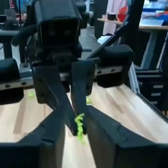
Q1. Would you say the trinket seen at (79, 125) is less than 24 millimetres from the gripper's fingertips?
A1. no

